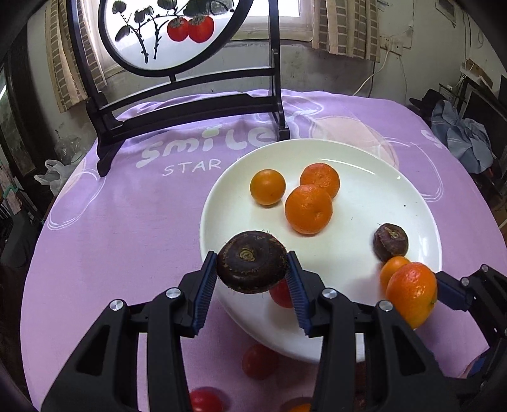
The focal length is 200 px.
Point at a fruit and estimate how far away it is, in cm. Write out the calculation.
Location: (309, 206)
Edge pixels: (308, 184), (308, 234)
Size in pixels = 234 - 184 = 50 px
Physical size ≈ 4.5 cm
Distance = focal length × physical size / size in pixels = 200 × 4.5 / 50 = 18.0 cm
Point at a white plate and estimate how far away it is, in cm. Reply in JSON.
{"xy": [375, 195], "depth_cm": 20.8}
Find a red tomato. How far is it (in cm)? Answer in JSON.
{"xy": [259, 363], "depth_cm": 10.5}
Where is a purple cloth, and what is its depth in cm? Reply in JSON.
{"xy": [120, 235], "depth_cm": 20.0}
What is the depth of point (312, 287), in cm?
8.3
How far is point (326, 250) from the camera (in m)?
0.175
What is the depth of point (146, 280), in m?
0.169
